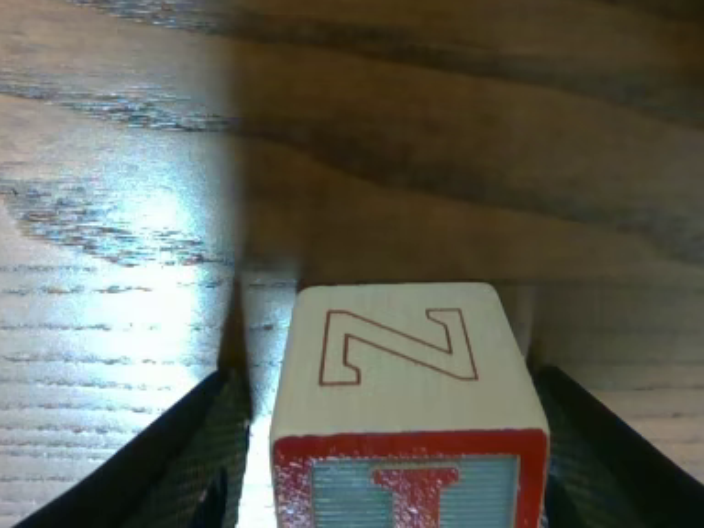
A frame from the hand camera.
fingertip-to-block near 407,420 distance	35 millimetres.
